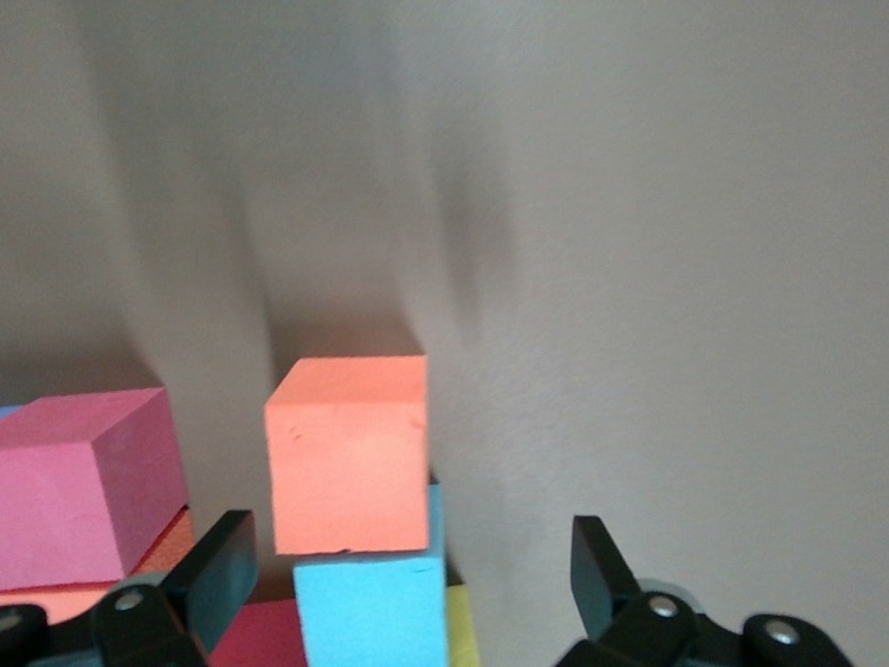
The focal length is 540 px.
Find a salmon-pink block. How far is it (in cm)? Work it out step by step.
Location: (343, 416)
Opposite edges: (269, 457), (426, 453)
Span in the image = sqrt((426 - 269)^2 + (457 - 453)^2) = 157 px
True span ≈ 5.5 cm
Distance = focal length * true span / span in the image = 540 * 5.5 / 157 = 18.9 cm
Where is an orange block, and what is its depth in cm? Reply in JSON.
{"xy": [70, 600], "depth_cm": 21.1}
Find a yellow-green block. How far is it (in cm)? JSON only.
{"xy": [461, 631], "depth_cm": 28.8}
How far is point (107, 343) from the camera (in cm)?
24.5
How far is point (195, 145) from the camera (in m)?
0.225
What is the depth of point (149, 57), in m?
0.217
